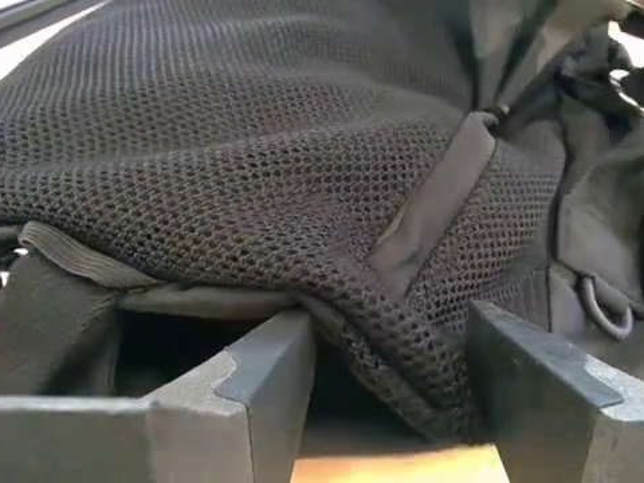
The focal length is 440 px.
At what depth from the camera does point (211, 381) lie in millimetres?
65

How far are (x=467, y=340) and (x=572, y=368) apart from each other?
1.37 inches

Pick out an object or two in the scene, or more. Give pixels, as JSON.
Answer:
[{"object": "metal ring", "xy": [605, 309]}]

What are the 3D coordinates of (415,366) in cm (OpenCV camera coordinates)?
(2.0, 2.7, 9.2)

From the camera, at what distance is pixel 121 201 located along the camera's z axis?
0.098m

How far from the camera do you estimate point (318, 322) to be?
9.5cm

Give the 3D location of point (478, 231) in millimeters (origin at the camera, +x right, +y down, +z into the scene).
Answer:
(43, -3, 116)

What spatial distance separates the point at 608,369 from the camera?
6.6 cm

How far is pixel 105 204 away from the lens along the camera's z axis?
0.098 metres

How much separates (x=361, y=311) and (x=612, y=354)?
93 millimetres

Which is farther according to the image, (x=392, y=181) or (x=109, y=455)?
(x=392, y=181)

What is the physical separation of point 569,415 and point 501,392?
2.2 centimetres

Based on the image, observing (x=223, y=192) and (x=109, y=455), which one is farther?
(x=223, y=192)

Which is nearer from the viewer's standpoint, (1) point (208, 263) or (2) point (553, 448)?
(2) point (553, 448)

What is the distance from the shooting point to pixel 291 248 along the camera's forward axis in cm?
9.5

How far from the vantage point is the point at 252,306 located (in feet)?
0.313

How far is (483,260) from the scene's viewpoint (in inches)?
4.49
